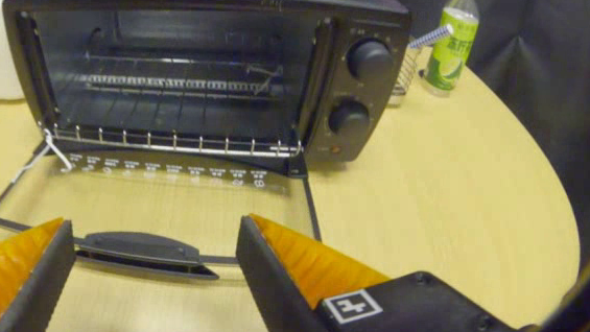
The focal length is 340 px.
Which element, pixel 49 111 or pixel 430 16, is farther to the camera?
pixel 430 16

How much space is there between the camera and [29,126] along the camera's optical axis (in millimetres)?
315

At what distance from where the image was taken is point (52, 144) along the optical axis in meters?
0.270

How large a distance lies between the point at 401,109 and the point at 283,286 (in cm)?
46.1

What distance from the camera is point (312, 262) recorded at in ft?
0.404

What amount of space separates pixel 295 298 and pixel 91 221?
23.9 centimetres

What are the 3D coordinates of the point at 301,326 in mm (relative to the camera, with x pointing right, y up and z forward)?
(8, -54, 89)

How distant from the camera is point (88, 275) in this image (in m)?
0.233

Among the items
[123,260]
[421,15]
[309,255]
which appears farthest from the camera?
[421,15]

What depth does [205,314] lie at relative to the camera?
243 mm

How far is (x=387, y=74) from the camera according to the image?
0.274m

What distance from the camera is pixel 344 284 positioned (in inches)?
4.30

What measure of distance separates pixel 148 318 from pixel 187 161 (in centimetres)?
19.3

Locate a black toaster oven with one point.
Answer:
(202, 55)

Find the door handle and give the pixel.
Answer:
[144,252]

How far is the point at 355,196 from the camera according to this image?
1.210 feet

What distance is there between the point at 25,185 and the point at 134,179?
11.6 cm

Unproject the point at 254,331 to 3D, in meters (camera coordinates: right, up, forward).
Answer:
(-0.015, -0.156, 0.243)

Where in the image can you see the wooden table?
(463, 202)

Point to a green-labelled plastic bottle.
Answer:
[459,39]

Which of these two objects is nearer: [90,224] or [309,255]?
[309,255]
